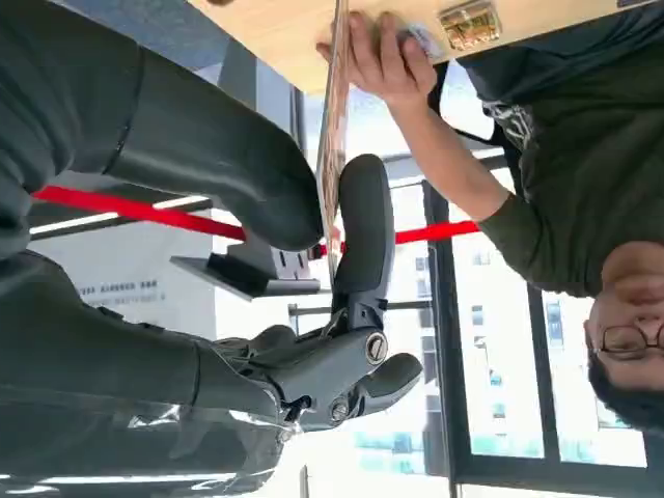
the spot at pixel (x=559, y=452) z distance from camera: 280 cm
point-to-point distance the spot at pixel (x=519, y=477)–the spot at pixel (x=559, y=452): 31 cm
the spot at pixel (x=249, y=264) depth (from camera): 126 cm
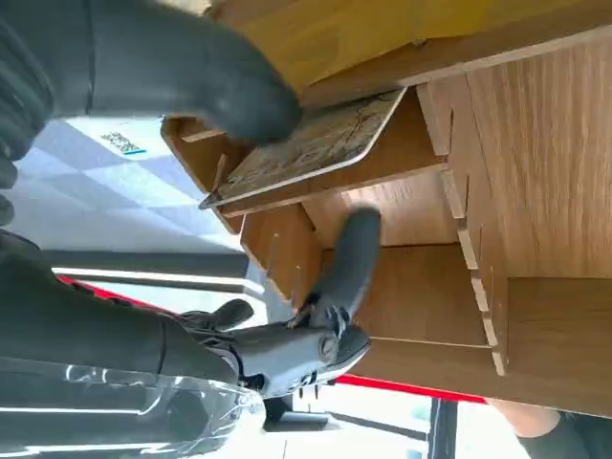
the card near (x=312, y=145) z distance from camera: 11 cm
point-to-point distance the spot at pixel (x=495, y=394)–the spot at pixel (x=318, y=143): 16 cm
the spot at pixel (x=221, y=252) depth (from camera): 336 cm
